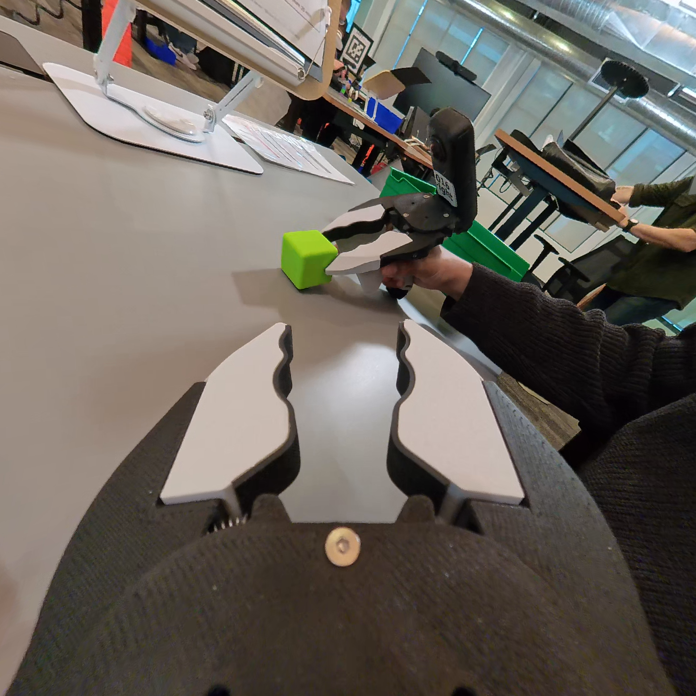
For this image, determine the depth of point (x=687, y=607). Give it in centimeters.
17.4 cm.
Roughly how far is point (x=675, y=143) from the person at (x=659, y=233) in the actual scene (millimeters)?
5129 mm.
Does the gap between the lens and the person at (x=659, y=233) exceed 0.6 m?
Yes.
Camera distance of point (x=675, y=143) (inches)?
172.7 in.
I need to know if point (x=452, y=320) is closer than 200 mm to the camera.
No.
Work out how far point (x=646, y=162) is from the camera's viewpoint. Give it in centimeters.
474.9 cm.
